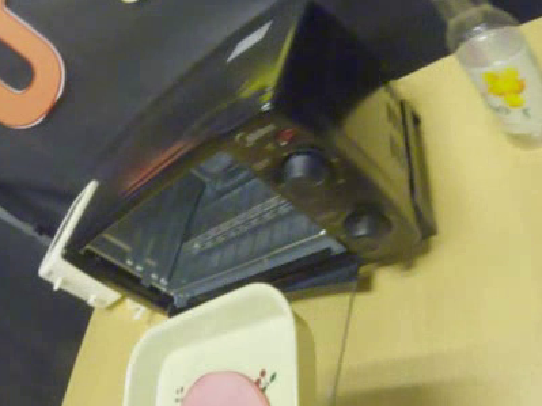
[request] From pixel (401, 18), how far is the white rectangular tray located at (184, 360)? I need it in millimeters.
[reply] 623 millimeters.
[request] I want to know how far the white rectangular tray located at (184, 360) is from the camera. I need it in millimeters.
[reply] 217 millimeters.
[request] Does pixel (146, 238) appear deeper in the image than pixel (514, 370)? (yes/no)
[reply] Yes.
